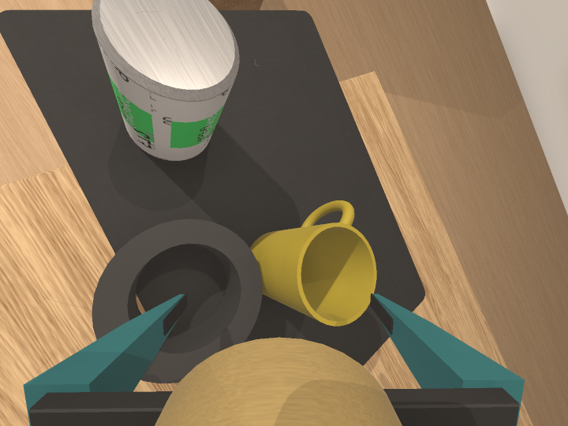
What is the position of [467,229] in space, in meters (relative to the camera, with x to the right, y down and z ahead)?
(1.648, 0.152, 2.103)

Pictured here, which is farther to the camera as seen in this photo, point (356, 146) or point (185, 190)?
point (356, 146)

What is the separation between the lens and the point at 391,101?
185.1 cm

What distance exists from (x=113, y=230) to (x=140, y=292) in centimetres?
5.6

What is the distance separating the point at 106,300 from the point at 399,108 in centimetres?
221.6

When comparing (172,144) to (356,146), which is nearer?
(172,144)

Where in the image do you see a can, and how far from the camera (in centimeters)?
[167,70], 12.3 centimeters

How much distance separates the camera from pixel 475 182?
2277mm

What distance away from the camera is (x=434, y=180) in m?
1.972

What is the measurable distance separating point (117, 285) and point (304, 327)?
0.188m

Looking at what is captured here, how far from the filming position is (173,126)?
0.510 feet

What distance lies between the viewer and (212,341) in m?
0.173

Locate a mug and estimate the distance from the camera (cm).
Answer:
[324, 267], 23.0 cm

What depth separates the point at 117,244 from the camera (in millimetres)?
194

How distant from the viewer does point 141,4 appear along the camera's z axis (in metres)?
0.122

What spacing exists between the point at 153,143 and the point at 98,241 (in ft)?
0.298

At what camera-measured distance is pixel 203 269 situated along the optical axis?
0.221 meters

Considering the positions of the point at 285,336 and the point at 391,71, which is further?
the point at 391,71

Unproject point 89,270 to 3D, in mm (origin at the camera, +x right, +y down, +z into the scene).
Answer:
(-153, 45, 184)
